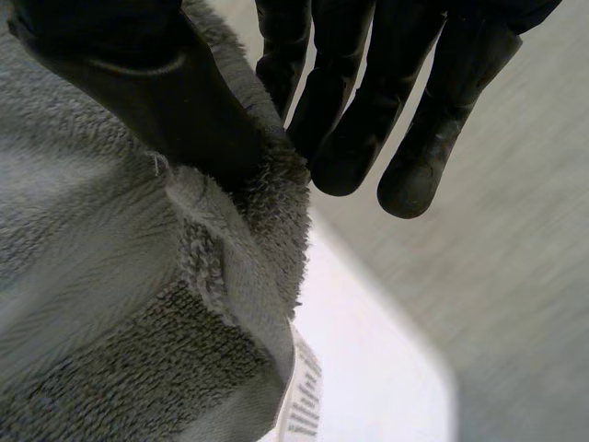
<question>Please identify which of the spot at (368, 250) and the spot at (588, 135) is nearest the camera.</question>
<answer>The spot at (588, 135).</answer>
<question>What's the depth to the spot at (490, 351) in millimeters?</question>
<answer>Somewhere near 614 mm.</answer>
<question>distance camera the spot at (385, 276)
(Unit: millimeters)</question>
<answer>About 659 mm from the camera.</answer>
